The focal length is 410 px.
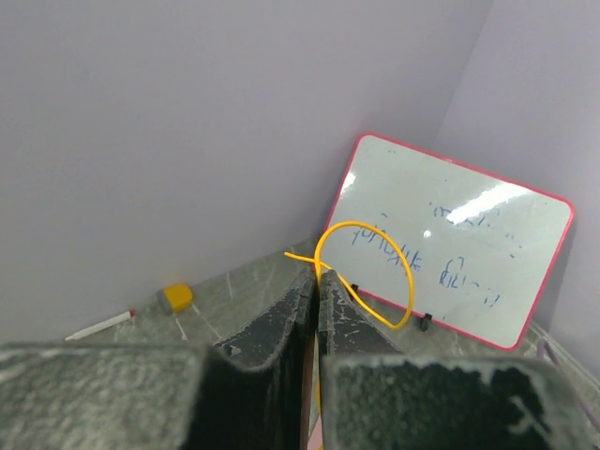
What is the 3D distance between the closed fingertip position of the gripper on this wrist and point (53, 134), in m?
0.459

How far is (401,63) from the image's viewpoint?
2.356 feet

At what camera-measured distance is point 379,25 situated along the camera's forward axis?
0.638m

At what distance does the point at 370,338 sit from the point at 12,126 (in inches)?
20.14

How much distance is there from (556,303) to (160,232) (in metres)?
0.791

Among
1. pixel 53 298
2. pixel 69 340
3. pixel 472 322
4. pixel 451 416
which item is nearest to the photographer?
pixel 451 416

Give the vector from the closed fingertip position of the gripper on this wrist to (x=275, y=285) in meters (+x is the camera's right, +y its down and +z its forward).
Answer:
(-0.055, 0.101, 0.661)

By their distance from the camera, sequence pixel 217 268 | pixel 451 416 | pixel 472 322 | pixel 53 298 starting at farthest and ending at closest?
pixel 217 268, pixel 472 322, pixel 53 298, pixel 451 416

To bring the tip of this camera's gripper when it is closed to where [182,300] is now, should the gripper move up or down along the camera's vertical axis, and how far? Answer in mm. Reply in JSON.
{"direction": "down", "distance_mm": 116}

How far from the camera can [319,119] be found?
70.0cm

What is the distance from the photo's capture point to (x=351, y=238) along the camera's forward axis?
0.789 m

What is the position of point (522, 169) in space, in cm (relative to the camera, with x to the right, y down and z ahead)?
(44.8, -11.3, 77.5)

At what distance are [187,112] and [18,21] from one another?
7.76 inches

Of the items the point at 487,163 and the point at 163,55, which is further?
the point at 487,163

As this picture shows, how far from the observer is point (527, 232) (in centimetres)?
70.0

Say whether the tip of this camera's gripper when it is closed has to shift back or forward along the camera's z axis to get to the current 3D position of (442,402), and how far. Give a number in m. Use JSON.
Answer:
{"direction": "back", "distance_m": 0.119}

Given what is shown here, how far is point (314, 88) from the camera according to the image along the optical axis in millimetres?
651

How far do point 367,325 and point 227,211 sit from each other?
0.647 m

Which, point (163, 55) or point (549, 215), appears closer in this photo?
point (163, 55)

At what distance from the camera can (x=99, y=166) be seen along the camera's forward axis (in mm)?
541

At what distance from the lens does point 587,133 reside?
65.5 cm

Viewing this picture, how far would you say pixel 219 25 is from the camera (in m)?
0.508

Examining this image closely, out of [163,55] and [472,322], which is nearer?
[163,55]

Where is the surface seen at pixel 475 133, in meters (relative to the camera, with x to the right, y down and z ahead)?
(0.378, -0.197, 0.839)

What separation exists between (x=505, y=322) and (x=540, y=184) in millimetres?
281

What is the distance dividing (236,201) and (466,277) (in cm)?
44.2

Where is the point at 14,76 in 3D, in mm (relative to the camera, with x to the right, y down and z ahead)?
(-285, -149, 431)
